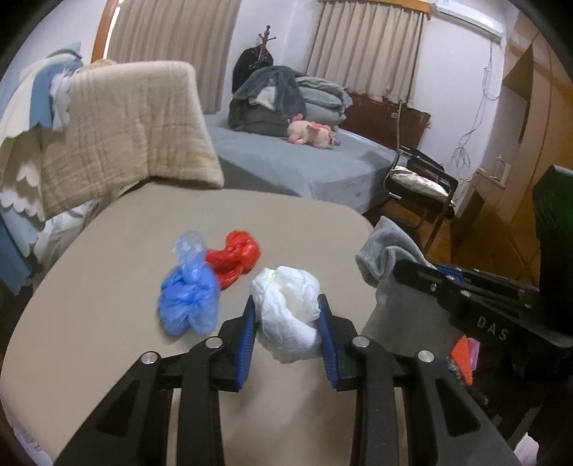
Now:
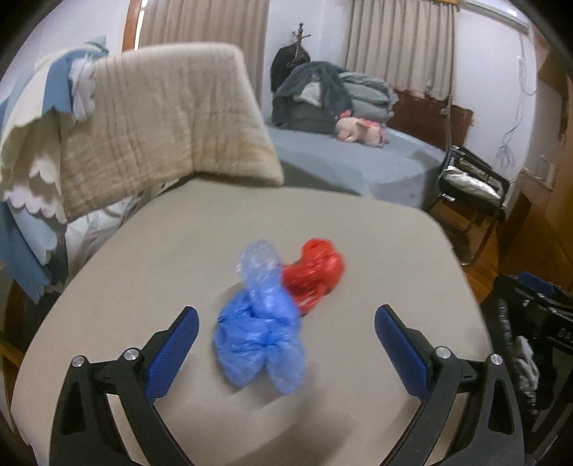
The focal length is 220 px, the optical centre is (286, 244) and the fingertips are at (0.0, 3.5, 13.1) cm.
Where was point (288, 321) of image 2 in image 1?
[208, 287]
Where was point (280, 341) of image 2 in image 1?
[201, 300]
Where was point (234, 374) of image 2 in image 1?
[169, 324]
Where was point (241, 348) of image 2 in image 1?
[173, 304]
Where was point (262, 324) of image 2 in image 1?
[189, 288]
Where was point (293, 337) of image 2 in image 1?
[211, 299]
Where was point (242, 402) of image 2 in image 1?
[178, 347]
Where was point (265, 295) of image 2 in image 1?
[193, 268]
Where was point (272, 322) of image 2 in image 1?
[196, 287]
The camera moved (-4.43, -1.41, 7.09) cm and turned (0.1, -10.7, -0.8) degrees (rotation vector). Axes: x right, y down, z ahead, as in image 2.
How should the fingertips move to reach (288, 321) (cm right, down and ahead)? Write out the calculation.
In image 1: (208, 287)
Lens distortion: too large to triangulate
Depth by eye ≈ 17.0 cm
Right of the camera ≈ 0.1 cm
Down from the camera ≈ 6.2 cm
Offset = (right, down, depth) − fingertips = (0.1, 6.2, 17.0) − (0.0, 3.5, 13.1) = (0.1, 2.7, 3.9) cm
Between the fingers? no
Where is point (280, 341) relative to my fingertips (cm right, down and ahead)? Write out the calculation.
In image 1: (201, 300)
Lens distortion: small
With the camera's turn undone = (201, 300) rotated by (-0.1, 10.7, 0.8) degrees = (245, 297)
Shift in y = 297 − 341 = -44 px
Pixels from centre = 297 − 244 = 53 px
Depth = (focal length × move down − pixels from centre × move ahead) ÷ shift = (220 × (-1.41) − 53 × 7.09) ÷ (-44) = (-310.2 − 375.77) ÷ (-44) = -685.97 ÷ (-44) = 15.6 cm
Right of the camera ≈ -0.5 cm
Down from the camera ≈ 7.4 cm
Offset = (right, down, depth) − fingertips = (-0.5, 7.4, 15.6) − (0.0, 3.5, 13.1) = (-0.5, 3.9, 2.5) cm
Between the fingers? no
